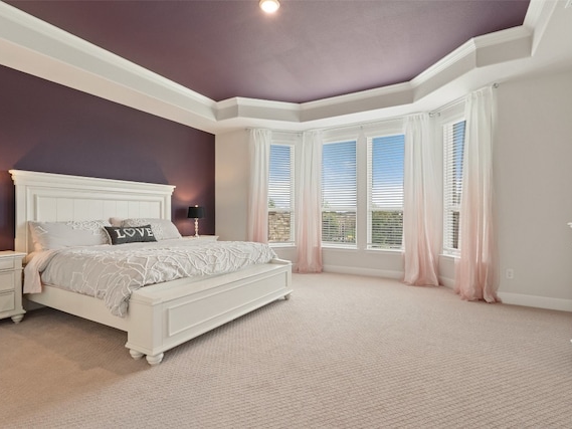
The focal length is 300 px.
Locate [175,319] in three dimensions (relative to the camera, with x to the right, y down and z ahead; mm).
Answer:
(-827, 792, 2282)

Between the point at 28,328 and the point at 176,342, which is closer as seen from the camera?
the point at 176,342

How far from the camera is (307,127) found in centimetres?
537

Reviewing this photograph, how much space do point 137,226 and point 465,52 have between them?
14.4ft

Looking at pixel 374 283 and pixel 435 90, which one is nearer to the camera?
pixel 435 90

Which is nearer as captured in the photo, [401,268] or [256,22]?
[256,22]

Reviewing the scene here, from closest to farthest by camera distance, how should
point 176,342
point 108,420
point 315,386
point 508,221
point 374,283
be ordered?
point 108,420 → point 315,386 → point 176,342 → point 508,221 → point 374,283

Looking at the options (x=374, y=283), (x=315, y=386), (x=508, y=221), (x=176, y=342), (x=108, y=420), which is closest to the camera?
(x=108, y=420)

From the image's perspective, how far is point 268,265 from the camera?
12.0ft

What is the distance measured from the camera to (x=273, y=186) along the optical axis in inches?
223

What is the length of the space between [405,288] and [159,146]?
4.36m

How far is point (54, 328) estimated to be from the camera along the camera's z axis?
2.88 metres

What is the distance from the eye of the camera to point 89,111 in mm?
3987

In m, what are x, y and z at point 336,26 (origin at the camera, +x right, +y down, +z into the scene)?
(0.49, -1.84, 2.94)

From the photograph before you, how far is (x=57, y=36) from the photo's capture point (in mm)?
3063

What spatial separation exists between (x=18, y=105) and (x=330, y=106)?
398cm

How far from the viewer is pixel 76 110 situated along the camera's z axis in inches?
152

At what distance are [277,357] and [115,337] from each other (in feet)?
4.90

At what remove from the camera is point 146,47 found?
131 inches

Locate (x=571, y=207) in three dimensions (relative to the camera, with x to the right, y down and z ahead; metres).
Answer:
(3.09, -0.08, 3.22)

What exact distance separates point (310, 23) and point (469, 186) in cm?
270

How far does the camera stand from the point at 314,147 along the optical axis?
216 inches

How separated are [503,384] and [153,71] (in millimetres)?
4693
